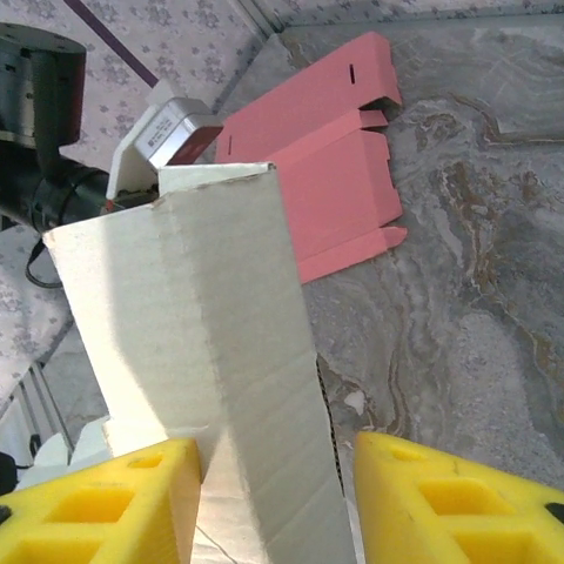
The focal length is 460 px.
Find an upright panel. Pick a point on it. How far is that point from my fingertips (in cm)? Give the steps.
Where the fingertips would meet: at (277, 456), depth ≈ 9.3 cm
Upright panel: at (213, 342), depth ≈ 8.0 cm
Ahead = object depth - fingertip depth = 8.0 - 9.3 = -1.3 cm
Right of the fingertips ≈ -1.1 cm
Down from the fingertips ≈ -2.5 cm
Total distance = sqrt(ahead^2 + right^2 + down^2) = sqrt((-1.3)^2 + (-1.1)^2 + (-2.5)^2) = 3.0 cm
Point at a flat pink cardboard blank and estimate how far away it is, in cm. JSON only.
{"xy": [329, 153], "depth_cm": 53.0}
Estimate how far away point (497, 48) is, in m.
0.476
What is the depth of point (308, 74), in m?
0.609
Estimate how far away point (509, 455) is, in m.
0.317
